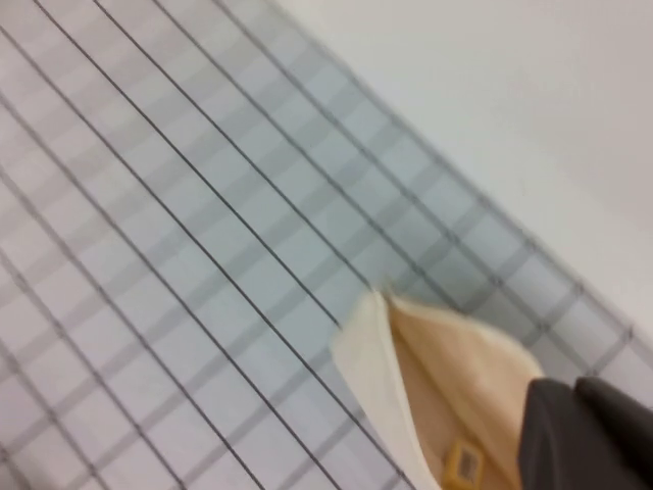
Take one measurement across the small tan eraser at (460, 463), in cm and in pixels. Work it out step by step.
True size ≈ 2.7 cm
Opposite edges: (445, 463), (484, 463)
Size in the image = 484 − 445 = 39 px
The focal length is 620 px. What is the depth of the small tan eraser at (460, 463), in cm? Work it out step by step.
Distance = focal length × true size ÷ size in the image = 620 × 2.7 ÷ 39 = 42.9 cm
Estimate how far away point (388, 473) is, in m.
0.443
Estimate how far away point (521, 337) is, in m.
0.487
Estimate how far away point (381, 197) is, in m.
0.528
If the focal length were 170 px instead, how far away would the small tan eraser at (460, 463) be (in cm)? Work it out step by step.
Distance = focal length × true size ÷ size in the image = 170 × 2.7 ÷ 39 = 11.8 cm
